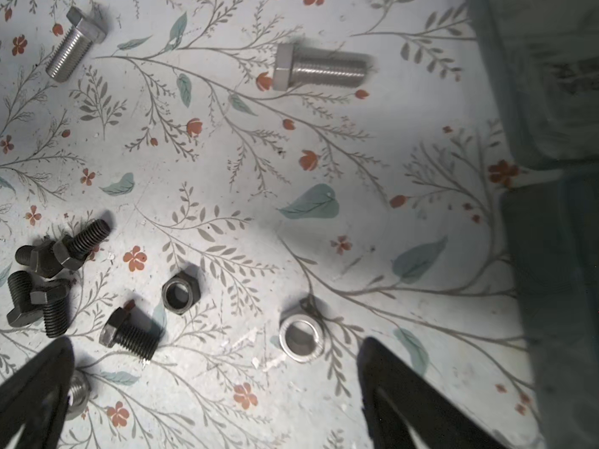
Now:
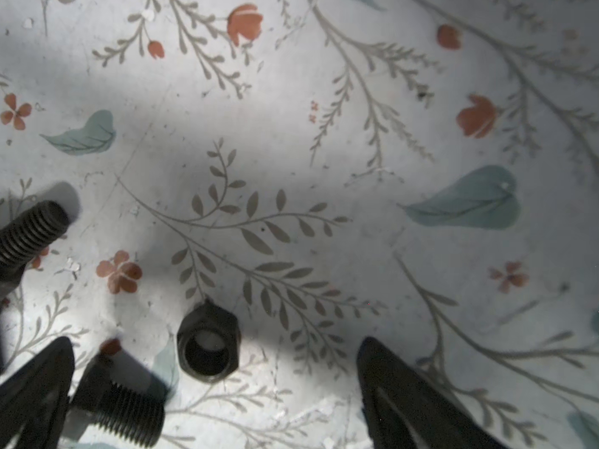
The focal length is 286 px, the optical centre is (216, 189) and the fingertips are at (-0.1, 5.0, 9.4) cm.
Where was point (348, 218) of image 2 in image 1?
[251, 218]
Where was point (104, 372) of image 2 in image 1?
[124, 313]
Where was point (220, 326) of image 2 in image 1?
[185, 280]
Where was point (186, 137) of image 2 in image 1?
[168, 182]
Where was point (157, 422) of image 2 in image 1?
[152, 344]
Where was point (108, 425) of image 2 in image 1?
[123, 343]
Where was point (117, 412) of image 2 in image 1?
[129, 335]
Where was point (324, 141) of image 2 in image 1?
[235, 178]
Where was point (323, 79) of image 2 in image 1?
[232, 149]
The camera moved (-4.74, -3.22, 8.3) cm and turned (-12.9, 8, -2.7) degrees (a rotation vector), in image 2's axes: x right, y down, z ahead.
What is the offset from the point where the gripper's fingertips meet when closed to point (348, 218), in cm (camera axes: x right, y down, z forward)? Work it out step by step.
Same point in image 1: (251, 218)
Lens distortion: small
With the camera's turn undone = (251, 218) rotated by (12.9, -8, 2.7) degrees = (211, 154)
Disparity in x = 211 − 348 = -137 px
Pixels from centre = 211 − 216 = -5 px
Depth = (focal length × move right − pixels from centre × move ahead) ÷ disparity = (286 × (-4.74) − (-5) × 8.3) ÷ (-137) = (-1355.64 − (-41.5)) ÷ (-137) = -1314.14 ÷ (-137) = 9.6 cm
Right of the camera = (x − centre x) × depth ÷ focal length = (348 − 216) × 9.6 ÷ 286 = 4.4 cm
Down from the camera = (y − centre y) × depth ÷ focal length = (218 − 189) × 9.6 ÷ 286 = 1.0 cm
From the fingertips = (right, down, depth) − fingertips = (4.4, 1.0, 9.6) − (-0.1, 5.0, 9.4) = (4.5, -4.0, 0.2) cm
Between the fingers? no
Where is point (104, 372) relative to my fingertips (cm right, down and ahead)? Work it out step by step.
Same point in image 1: (124, 313)
Lens distortion: small
With the camera's turn undone = (124, 313) rotated by (12.9, -8, 2.7) degrees = (81, 242)
Disparity in y = 242 − 372 = -130 px
Pixels from centre = 242 − 189 = 53 px
Depth = (focal length × move down − pixels from centre × move ahead) ÷ disparity = (286 × (-3.22) − 53 × 8.3) ÷ (-130) = (-920.92 − 439.9) ÷ (-130) = -1360.82 ÷ (-130) = 10.5 cm
Right of the camera ≈ -4.1 cm
Down from the camera ≈ 6.3 cm
From the fingertips = (right, down, depth) − fingertips = (-4.1, 6.3, 10.5) − (-0.1, 5.0, 9.4) = (-4.0, 1.3, 1.1) cm
Between the fingers? maybe
